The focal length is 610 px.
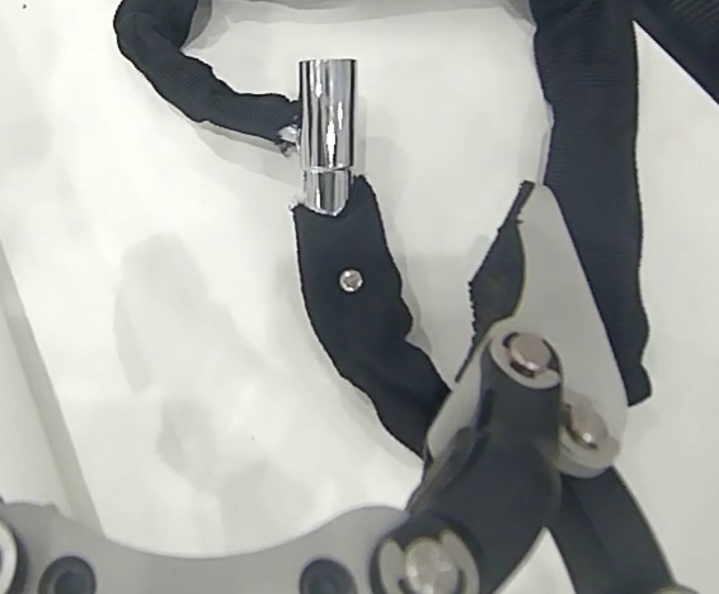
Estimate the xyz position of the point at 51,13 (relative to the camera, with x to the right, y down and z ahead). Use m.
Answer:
(-0.137, -0.126, 0.238)

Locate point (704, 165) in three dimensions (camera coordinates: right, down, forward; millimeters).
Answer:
(107, -42, 213)

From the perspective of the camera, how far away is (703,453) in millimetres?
203

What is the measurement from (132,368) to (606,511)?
16.2 cm

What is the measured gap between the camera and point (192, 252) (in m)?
0.217

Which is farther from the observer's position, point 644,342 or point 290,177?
point 290,177

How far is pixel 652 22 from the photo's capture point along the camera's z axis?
0.580m

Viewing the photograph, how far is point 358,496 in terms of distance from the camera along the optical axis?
0.668 ft

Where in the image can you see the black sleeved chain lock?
(579,78)

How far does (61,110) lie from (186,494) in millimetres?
157

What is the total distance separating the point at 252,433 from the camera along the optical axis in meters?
0.207

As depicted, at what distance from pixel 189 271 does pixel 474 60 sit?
5.04 inches

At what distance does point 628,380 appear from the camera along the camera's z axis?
0.198 metres

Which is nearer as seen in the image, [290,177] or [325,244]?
[325,244]

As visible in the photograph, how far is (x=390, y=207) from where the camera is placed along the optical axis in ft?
0.711

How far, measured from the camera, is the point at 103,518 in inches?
8.04

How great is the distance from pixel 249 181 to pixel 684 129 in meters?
0.144
